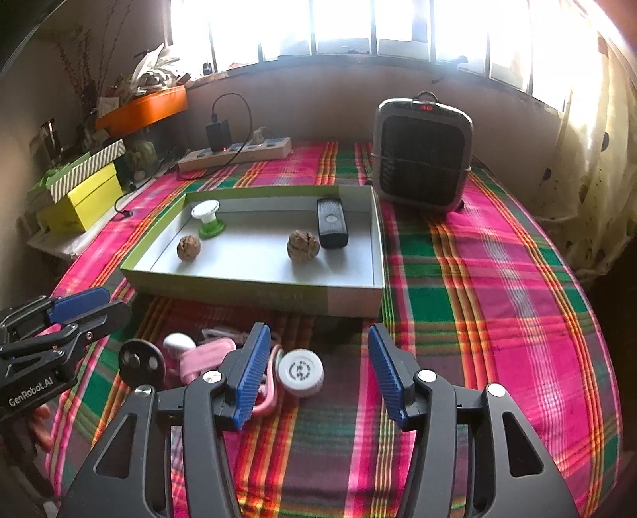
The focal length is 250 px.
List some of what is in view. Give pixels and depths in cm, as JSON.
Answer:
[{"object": "orange tray", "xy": [143, 106], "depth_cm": 36.7}, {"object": "black disc", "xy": [141, 363], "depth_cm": 13.2}, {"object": "white-and-green spool", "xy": [209, 219], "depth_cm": 25.6}, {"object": "black remote", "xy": [331, 222], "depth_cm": 23.0}, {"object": "green-rimmed shallow box", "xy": [255, 295], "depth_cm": 17.4}, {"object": "white round cap", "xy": [301, 371], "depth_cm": 13.5}]

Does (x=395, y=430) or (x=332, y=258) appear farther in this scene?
(x=332, y=258)

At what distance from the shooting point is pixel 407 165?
24.7 cm

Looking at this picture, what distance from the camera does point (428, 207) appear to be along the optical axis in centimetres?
26.7

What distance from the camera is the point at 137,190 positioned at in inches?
17.17

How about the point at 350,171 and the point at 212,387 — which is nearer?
the point at 212,387

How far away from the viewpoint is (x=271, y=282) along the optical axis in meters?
0.16

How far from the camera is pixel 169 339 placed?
149 mm

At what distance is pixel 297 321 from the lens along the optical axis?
0.18 metres

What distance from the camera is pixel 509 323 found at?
0.523 ft

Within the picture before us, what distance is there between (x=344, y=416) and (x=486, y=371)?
0.355 feet

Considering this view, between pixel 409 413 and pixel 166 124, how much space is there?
74.0cm

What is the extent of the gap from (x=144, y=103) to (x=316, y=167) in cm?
44.8

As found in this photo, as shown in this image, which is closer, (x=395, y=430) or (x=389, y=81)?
(x=395, y=430)

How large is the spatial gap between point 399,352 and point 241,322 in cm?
13.1

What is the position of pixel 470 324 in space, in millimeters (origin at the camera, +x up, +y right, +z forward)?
(-46, 124, 166)

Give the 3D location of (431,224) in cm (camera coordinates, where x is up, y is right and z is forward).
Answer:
(4.9, 13.3, 25.9)

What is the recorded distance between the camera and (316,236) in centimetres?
25.1
